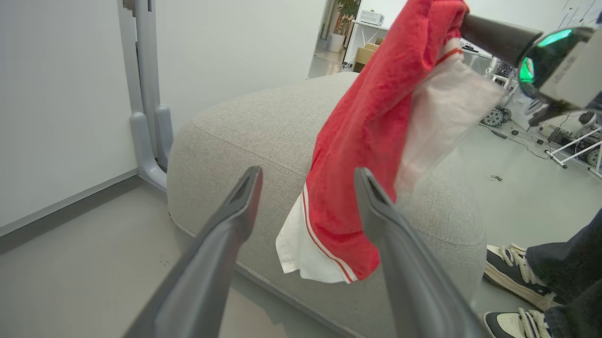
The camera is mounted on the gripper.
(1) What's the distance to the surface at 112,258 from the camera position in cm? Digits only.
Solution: 47.8
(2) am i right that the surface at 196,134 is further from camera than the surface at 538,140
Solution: no
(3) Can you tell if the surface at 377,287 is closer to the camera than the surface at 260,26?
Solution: yes
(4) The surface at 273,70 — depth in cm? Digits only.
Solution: 105.0
